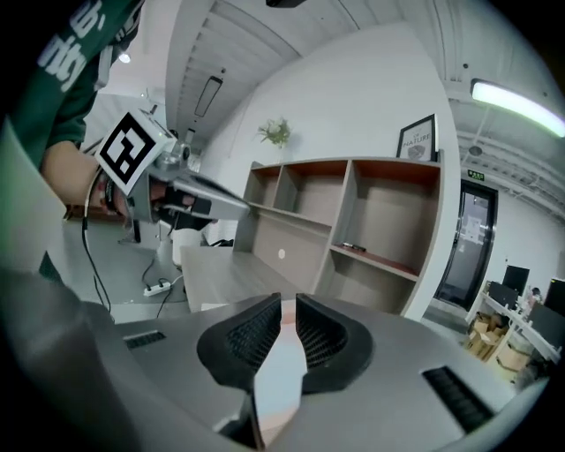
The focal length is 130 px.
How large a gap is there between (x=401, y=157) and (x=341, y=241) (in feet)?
1.17

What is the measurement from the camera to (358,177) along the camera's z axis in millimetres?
428

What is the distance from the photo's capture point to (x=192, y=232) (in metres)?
1.17

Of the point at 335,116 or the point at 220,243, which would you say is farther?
the point at 220,243

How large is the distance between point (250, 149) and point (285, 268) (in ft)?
3.61

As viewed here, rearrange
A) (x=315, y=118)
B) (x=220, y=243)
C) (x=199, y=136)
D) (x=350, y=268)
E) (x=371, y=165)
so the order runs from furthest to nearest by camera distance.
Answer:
(x=199, y=136), (x=220, y=243), (x=315, y=118), (x=350, y=268), (x=371, y=165)

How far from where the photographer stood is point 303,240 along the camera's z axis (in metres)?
0.62

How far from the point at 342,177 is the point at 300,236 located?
0.32 metres

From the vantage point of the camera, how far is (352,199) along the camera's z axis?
0.43 m

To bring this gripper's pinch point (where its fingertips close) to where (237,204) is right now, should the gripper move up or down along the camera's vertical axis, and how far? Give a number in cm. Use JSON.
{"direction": "up", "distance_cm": 8.4}

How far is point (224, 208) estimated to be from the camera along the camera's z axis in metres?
0.15

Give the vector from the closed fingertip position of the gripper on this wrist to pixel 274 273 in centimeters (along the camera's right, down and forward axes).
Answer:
(-5.7, 19.2, 60.1)

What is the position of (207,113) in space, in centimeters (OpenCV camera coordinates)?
(-176.3, -260.8, 220.8)

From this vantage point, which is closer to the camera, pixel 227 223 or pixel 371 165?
pixel 371 165

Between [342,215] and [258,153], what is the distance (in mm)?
942

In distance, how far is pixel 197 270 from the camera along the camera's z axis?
512 millimetres

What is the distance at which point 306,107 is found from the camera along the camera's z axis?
68.0 centimetres

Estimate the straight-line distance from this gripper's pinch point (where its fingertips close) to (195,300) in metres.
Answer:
0.41

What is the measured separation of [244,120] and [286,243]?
67.51 inches

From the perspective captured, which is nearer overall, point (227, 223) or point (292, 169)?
point (292, 169)

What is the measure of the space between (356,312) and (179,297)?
3.684 feet

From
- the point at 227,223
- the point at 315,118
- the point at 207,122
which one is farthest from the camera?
the point at 207,122

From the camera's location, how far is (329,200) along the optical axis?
0.55 metres

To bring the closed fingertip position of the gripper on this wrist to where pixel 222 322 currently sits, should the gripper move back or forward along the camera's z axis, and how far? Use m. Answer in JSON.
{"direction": "back", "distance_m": 0.046}

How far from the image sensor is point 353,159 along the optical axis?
13.88 inches

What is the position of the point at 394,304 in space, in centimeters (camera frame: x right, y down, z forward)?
(35.4, 24.8, 33.0)

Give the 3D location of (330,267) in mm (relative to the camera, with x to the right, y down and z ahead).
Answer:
(156, 134, 441)
